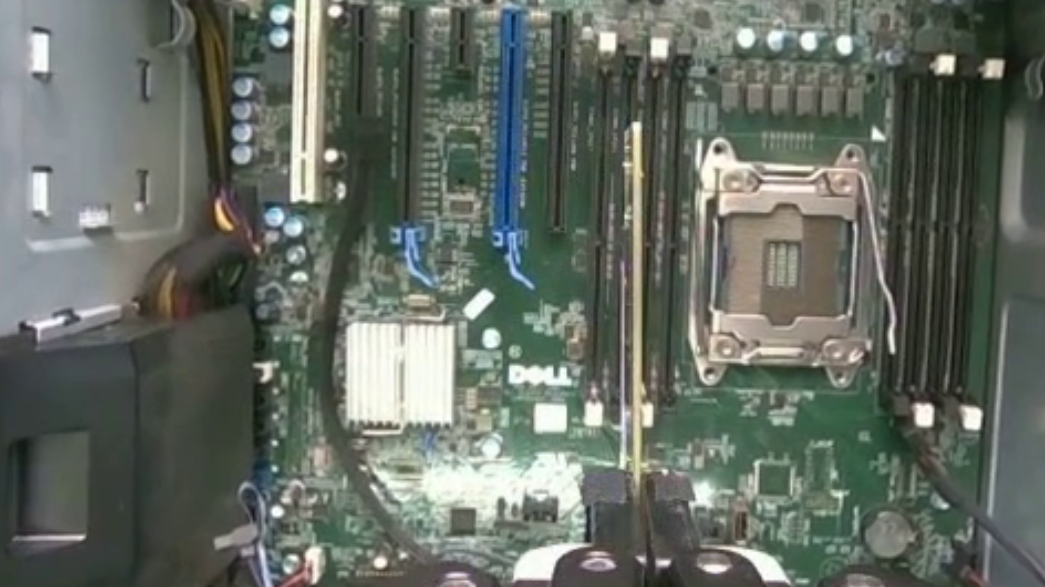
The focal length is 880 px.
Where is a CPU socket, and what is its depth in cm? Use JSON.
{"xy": [782, 286], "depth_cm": 36.5}
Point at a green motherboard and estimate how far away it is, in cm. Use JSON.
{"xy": [767, 89], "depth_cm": 36.2}
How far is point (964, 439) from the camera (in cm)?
37.3
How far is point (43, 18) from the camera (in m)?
0.240
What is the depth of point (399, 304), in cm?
36.5
